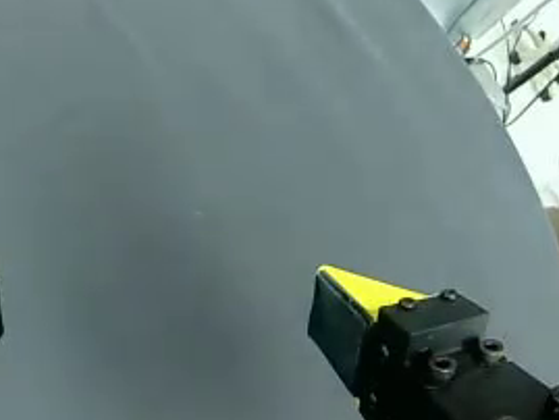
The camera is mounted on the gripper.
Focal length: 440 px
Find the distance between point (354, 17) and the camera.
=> About 46.1 centimeters.
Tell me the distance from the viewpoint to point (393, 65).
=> It's 46.4 centimeters away.
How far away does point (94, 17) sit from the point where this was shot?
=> 36.5 centimeters from the camera.
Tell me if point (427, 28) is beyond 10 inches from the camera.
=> yep
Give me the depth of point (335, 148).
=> Approximately 41.7 centimeters.
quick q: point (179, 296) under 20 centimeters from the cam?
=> nope
